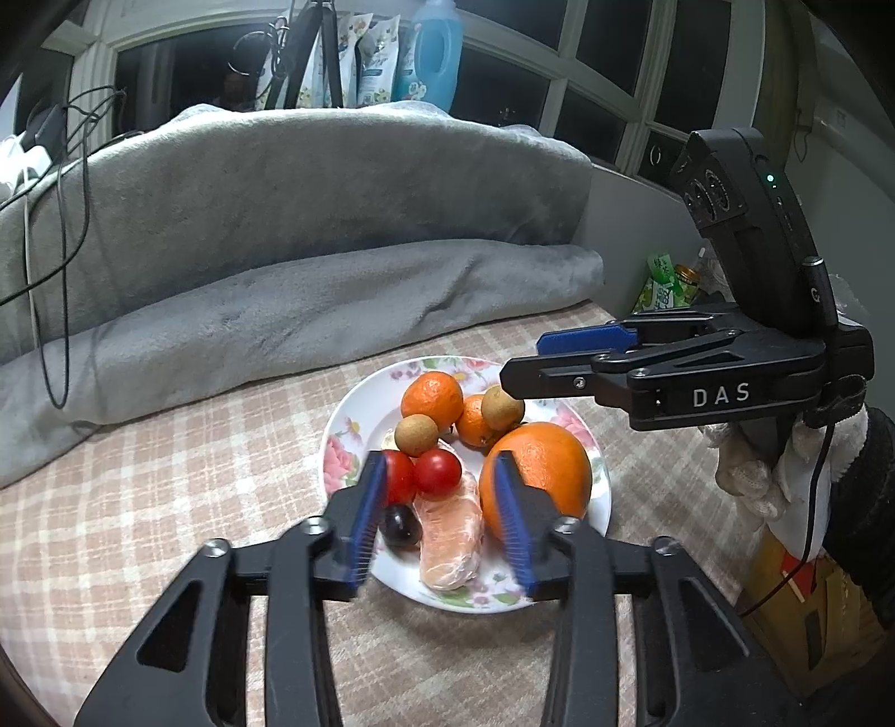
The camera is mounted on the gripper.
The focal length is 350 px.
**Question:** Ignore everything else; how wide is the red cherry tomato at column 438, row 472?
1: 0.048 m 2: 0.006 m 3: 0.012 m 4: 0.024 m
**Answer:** 4

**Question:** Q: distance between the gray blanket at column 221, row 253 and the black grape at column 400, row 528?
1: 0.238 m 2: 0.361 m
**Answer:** 1

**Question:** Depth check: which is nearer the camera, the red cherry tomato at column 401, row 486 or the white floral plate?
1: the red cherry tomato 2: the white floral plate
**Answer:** 1

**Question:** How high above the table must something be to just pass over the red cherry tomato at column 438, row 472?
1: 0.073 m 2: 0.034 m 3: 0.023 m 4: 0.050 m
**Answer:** 4

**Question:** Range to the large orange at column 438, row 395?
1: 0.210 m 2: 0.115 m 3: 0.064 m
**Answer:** 1

